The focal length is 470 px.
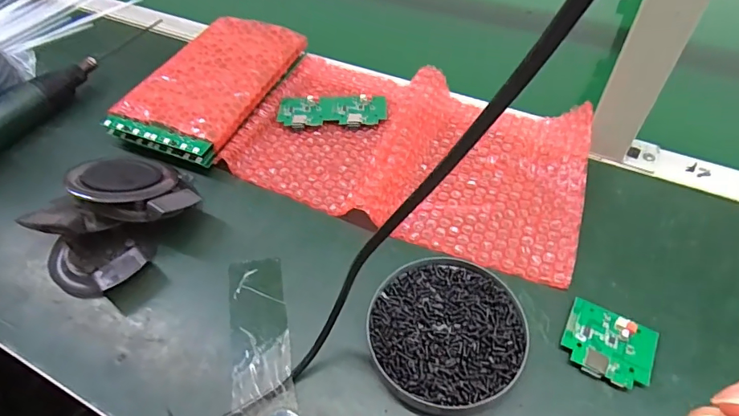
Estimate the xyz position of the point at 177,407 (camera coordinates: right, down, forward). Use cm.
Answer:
(-13.5, 14.1, 32.8)

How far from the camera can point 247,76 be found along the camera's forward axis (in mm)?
508

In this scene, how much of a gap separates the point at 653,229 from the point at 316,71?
39.0cm

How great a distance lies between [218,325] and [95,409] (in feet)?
0.320

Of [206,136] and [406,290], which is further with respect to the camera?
[206,136]

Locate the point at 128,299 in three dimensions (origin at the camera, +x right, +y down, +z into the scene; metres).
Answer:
(-0.199, 0.076, 0.385)

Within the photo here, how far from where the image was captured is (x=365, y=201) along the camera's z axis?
40.3cm

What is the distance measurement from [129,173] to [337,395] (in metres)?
0.276

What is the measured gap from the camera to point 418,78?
491 mm

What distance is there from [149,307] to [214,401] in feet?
0.341

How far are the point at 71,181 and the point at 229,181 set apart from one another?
13.4 centimetres

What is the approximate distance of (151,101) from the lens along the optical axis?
1.574 feet

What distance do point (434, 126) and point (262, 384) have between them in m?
0.298

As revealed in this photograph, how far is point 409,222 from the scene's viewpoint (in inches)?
16.35

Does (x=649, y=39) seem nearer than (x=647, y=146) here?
Yes

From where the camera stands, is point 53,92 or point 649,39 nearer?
point 649,39

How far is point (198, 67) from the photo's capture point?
1.694 feet

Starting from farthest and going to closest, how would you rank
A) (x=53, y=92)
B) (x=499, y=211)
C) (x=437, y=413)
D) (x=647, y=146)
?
(x=53, y=92) → (x=647, y=146) → (x=499, y=211) → (x=437, y=413)

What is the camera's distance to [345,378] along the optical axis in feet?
1.114

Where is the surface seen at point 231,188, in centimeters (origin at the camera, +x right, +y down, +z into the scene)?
(-13.7, -2.0, 46.2)

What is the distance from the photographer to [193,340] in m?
0.357

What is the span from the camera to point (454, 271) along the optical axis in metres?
0.371

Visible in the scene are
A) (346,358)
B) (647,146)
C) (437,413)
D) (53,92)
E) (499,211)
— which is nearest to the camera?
(437,413)
